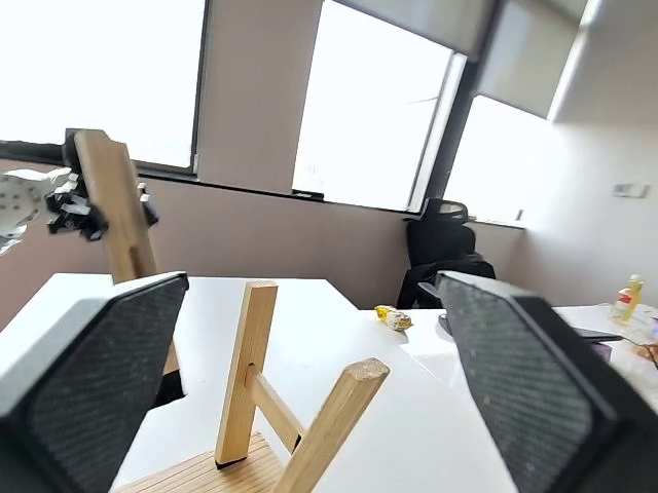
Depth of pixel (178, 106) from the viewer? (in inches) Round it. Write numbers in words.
Fifty-four inches.

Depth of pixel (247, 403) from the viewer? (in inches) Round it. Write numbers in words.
Twelve inches.

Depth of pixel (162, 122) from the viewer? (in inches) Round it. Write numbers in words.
Fifty-four inches.

